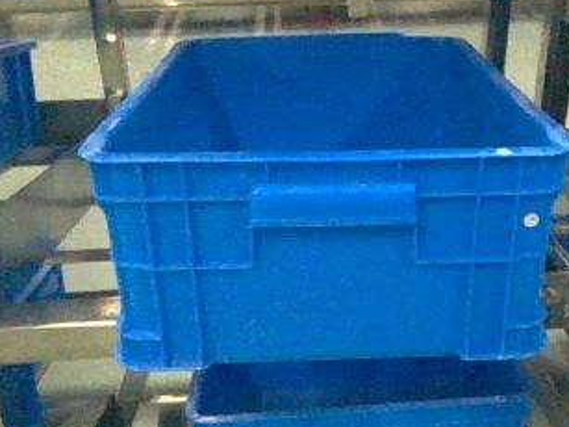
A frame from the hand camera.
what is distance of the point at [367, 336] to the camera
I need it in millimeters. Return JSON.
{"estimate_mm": 536}
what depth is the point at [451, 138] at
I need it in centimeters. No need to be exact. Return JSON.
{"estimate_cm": 86}
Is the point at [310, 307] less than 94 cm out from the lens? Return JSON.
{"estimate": true}
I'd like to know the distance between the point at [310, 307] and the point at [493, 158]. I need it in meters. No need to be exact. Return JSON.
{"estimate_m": 0.16}
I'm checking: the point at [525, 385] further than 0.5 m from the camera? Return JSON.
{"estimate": true}
